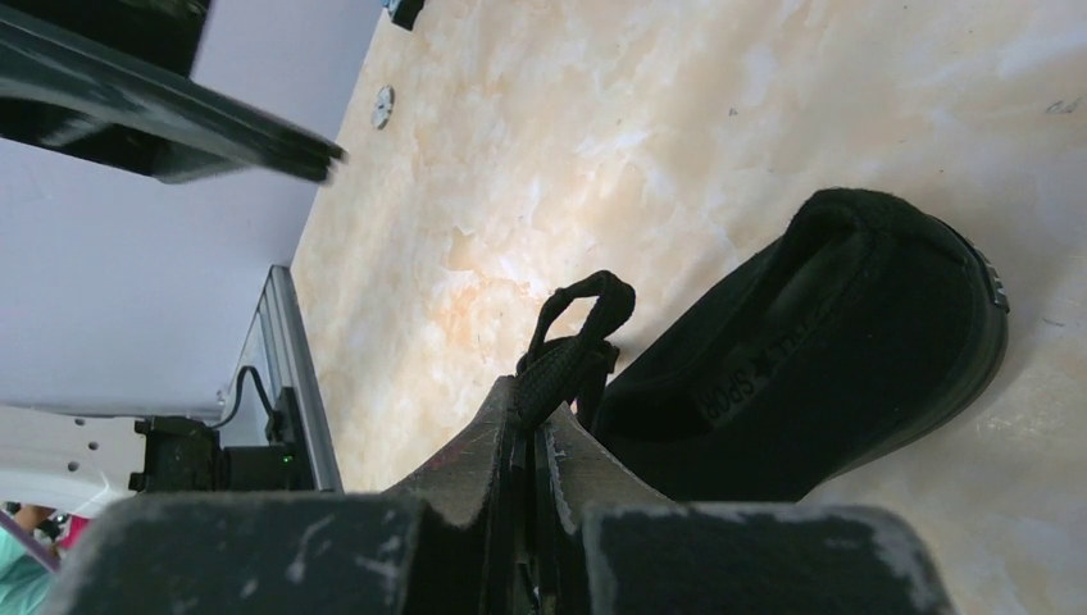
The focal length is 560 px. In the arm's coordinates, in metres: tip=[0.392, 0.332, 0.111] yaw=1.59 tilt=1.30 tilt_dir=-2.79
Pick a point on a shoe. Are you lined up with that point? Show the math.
Shoe: pixel (832, 352)
Where the gripper would land if lowered vertically: (630, 400)
Error right in the picture ~ 0.066 m
Error up in the picture ~ 0.004 m
Picture right, in the arm's axes = (cos(yaw), sin(yaw)) = (cos(1.59), sin(1.59)) = (-0.019, 1.000)
Picture up, in the arm's axes = (-sin(yaw), cos(yaw)) = (-1.000, -0.019)
Move = error right * picture right + error up * picture up = 0.066 * (-0.019, 1.000) + 0.004 * (-1.000, -0.019) = (-0.005, 0.066) m
New position = tip + move = (0.392, 0.332) + (-0.005, 0.066) = (0.387, 0.398) m
Length of the move = sqrt((-0.005)**2 + 0.066**2) = 0.066 m
Lined up (within 0.02 m)? 0.066 >= 0.02, so no
